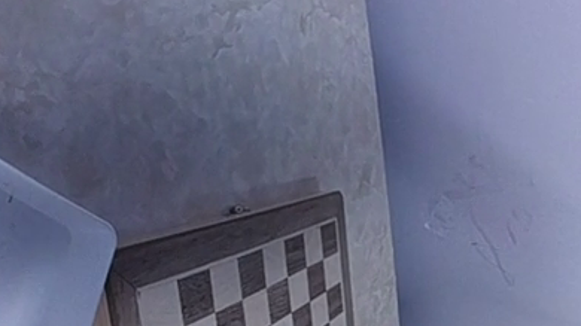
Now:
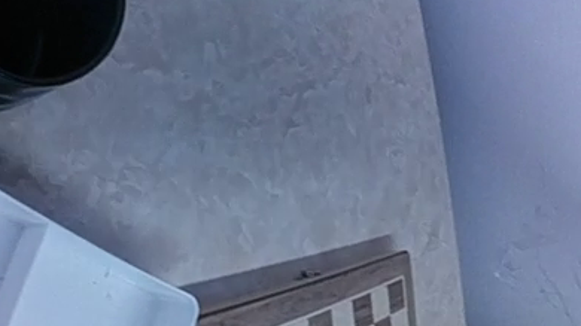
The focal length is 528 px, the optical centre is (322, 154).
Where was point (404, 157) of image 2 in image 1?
[337, 93]
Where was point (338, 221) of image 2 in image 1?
[269, 154]
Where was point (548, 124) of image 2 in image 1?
[486, 71]
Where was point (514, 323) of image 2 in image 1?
[444, 277]
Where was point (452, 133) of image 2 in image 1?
[383, 77]
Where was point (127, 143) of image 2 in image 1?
[40, 46]
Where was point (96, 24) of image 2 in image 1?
out of view
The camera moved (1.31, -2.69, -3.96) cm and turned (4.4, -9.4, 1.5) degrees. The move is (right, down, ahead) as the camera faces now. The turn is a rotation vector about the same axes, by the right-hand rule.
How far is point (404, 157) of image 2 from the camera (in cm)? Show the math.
Match in image 1: (337, 93)
Lens distortion: small
Without the rotation = (337, 93) rotated by (-4.4, 9.4, -1.5) degrees = (423, 132)
Parallax in y = 132 - 157 = -25 px
Pixels from centre = 132 - 154 = -22 px
Depth = (focal length * move down - pixels from centre * move ahead) / parallax = (528 * (-2.69) - (-22) * (-3.96)) / (-25) = (-1420.32 - 87.12) / (-25) = -1507.44 / (-25) = 60.3 cm
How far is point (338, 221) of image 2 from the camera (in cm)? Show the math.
Match in image 1: (269, 154)
Lens distortion: small
Without the rotation = (269, 154) rotated by (-4.4, 9.4, -1.5) degrees = (356, 195)
Parallax in y = 195 - 221 = -26 px
Pixels from centre = 195 - 154 = 41 px
Depth = (focal length * move down - pixels from centre * move ahead) / parallax = (528 * (-2.69) - 41 * (-3.96)) / (-26) = (-1420.32 - (-162.36)) / (-26) = -1257.96 / (-26) = 48.4 cm
